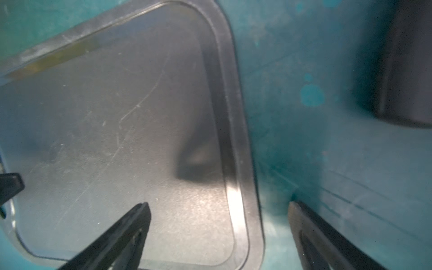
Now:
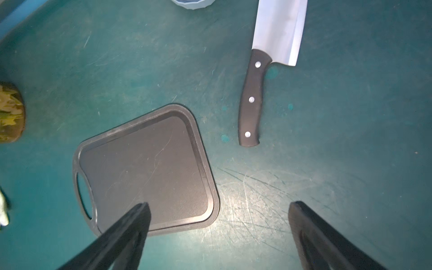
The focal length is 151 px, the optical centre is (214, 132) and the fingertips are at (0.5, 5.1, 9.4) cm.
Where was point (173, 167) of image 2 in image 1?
[160, 152]
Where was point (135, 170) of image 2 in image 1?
[79, 145]
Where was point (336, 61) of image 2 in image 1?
out of view
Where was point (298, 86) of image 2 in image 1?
out of view
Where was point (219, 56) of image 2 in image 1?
out of view
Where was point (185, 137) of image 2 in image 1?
[198, 81]
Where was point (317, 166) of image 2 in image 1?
out of view
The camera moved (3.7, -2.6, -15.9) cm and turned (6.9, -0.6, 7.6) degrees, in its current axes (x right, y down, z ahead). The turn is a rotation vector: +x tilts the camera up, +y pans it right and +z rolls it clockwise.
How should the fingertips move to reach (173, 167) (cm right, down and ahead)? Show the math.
Same point in image 1: (160, 152)
Lens distortion: small, but non-square pixels can throw off triangulation
Depth ≈ 27.0 cm
Right of the camera ≈ -7.3 cm
Down from the camera ≈ 5.9 cm
From the fingertips = (right, down, depth) - fingertips = (-7.3, 5.9, 27.0) - (0.5, 5.1, 9.4) = (-7.8, 0.8, 17.6) cm
Would the fingertips close on that exact spot? no
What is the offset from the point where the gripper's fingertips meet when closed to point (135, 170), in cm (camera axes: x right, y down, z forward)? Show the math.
Same point in image 1: (79, 145)
Lens distortion: small
With the camera's turn undone = (79, 145) rotated by (-6.9, 0.6, -7.6) degrees = (83, 181)
Disparity in x = 83 - 135 = -52 px
Pixels from centre = 83 - 214 = -131 px
Depth = (focal length × move right - pixels from centre × move ahead) / disparity = (151 × 3.7 - (-131) × (-15.9)) / (-52) = (558.7 - 2082.9) / (-52) = -1524.2 / (-52) = 29.3 cm
Right of the camera ≈ -15.3 cm
Down from the camera ≈ 6.9 cm
From the fingertips = (right, down, depth) - fingertips = (-15.3, 6.9, 29.3) - (0.5, 5.1, 9.4) = (-15.8, 1.8, 19.9) cm
Would the fingertips close on that exact spot? no
